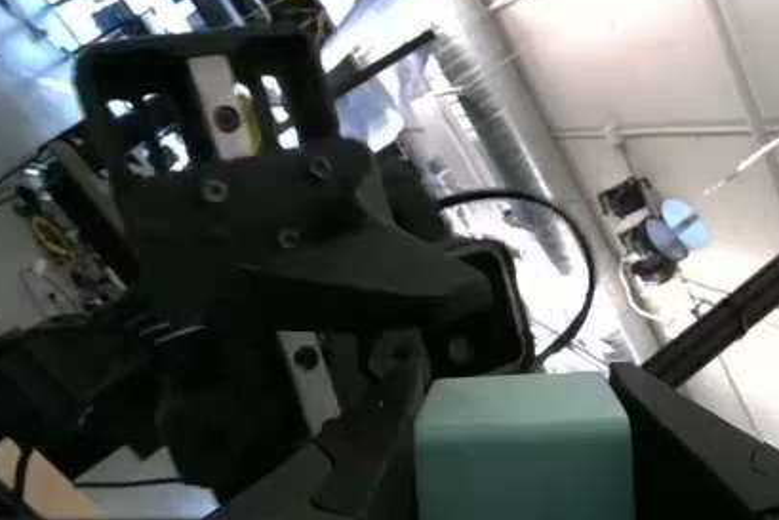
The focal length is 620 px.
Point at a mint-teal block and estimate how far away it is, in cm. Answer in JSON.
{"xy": [522, 437], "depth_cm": 8.1}
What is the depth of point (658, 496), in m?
0.08
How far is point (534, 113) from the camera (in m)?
4.00
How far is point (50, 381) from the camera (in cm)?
47.0
